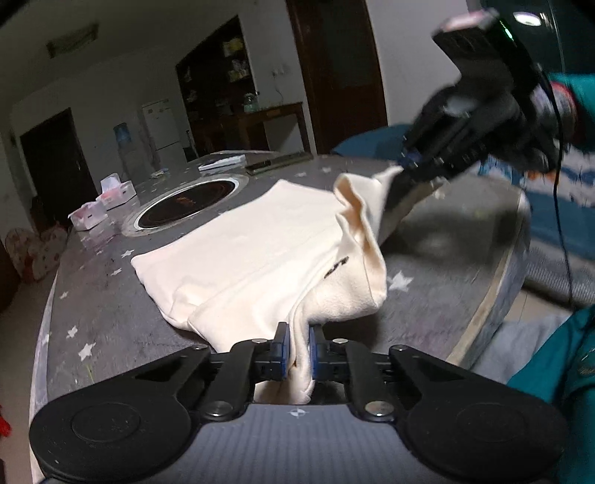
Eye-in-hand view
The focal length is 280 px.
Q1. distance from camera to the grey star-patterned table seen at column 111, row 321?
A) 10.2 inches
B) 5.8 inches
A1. A) 10.2 inches

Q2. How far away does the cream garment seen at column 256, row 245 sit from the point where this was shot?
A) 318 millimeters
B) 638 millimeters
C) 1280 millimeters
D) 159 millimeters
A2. A) 318 millimeters

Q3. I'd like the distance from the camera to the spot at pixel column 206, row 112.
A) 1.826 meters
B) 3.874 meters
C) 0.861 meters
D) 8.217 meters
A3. B) 3.874 meters

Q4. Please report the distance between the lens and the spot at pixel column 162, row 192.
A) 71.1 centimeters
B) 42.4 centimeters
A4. A) 71.1 centimeters

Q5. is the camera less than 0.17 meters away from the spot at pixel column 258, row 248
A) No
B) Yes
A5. A) No

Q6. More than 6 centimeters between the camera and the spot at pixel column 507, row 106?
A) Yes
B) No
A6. A) Yes

